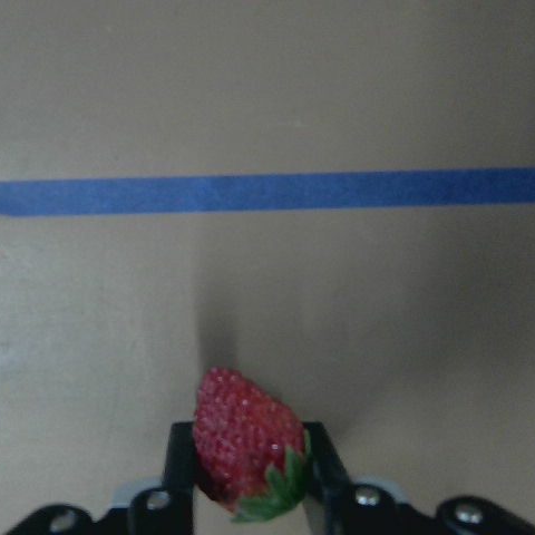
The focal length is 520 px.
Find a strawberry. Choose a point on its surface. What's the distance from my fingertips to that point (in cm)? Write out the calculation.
Where the fingertips would meet: pixel (247, 455), depth ~ 16.0 cm
Strawberry: pixel (252, 443), depth ~ 12.7 cm
Ahead = object depth - fingertip depth = 12.7 - 16.0 = -3.3 cm
Right of the fingertips ~ -0.1 cm
Down from the fingertips ~ -1.5 cm
Straight-line distance = sqrt(ahead**2 + right**2 + down**2) = sqrt((-3.3)**2 + (-0.1)**2 + (-1.5)**2) = 3.6 cm
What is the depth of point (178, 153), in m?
0.142
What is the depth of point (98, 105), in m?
0.139
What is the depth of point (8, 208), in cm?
14.6
